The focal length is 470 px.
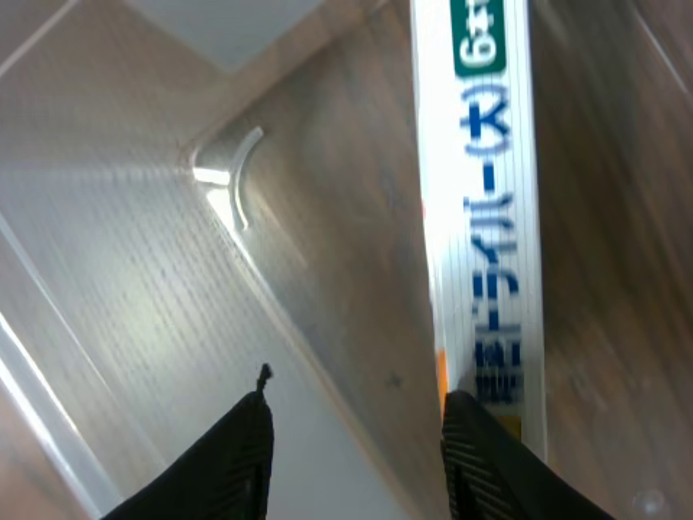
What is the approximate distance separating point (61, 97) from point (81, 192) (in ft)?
0.13

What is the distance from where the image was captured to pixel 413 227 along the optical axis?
17.2 cm

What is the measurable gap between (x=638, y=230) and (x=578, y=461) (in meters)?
0.09

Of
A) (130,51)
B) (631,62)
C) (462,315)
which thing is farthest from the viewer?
(130,51)

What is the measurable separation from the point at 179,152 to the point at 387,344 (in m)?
0.11

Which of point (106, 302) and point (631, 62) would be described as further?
point (106, 302)

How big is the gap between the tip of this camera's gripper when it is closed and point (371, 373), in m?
0.09

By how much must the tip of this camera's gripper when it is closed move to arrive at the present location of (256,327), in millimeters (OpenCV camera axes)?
(-37, -8, 93)

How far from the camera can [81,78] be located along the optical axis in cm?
18.5

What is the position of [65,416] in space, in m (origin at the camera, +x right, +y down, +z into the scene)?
(-0.124, 0.070, 0.209)

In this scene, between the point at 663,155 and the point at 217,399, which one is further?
the point at 217,399

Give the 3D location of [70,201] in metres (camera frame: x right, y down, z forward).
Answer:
(-0.113, -0.024, 0.193)

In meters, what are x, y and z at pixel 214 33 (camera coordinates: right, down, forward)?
(-0.049, -0.084, 0.174)

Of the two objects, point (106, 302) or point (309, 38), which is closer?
point (309, 38)

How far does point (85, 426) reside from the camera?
0.21m

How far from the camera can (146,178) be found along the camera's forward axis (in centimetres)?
18.6

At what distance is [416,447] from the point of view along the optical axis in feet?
0.60

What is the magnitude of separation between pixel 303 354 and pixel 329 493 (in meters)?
0.06

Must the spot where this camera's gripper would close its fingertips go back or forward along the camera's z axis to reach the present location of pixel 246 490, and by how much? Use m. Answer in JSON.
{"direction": "back", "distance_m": 0.017}

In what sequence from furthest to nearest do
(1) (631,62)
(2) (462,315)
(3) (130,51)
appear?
(3) (130,51), (1) (631,62), (2) (462,315)

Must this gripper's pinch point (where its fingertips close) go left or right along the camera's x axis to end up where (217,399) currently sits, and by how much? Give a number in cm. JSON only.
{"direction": "left", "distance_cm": 5.5}

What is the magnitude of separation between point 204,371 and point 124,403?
0.04 meters

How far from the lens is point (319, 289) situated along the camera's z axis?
0.18 m

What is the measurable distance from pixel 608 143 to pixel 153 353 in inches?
7.55

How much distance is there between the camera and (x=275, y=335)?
0.613ft

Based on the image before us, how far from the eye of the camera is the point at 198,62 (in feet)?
0.58

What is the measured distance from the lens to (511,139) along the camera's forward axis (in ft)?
0.30
